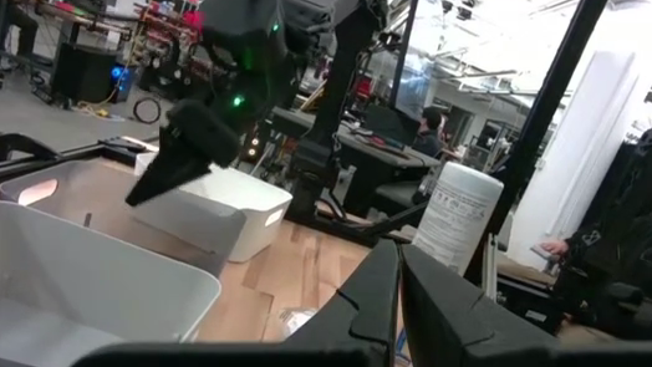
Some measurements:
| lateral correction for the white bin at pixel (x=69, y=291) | left |
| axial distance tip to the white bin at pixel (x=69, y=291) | 22.2 centimetres |
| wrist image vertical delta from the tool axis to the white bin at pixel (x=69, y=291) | 16.3 centimetres down |
